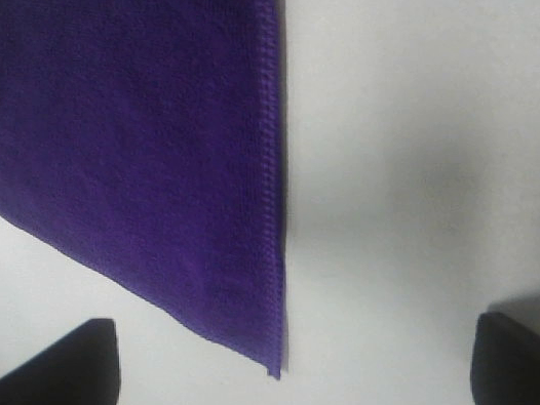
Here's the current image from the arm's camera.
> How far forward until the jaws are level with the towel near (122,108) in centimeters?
Around 5.9 cm
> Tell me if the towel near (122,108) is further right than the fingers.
No
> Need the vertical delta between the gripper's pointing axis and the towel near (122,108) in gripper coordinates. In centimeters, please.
4.8 cm up
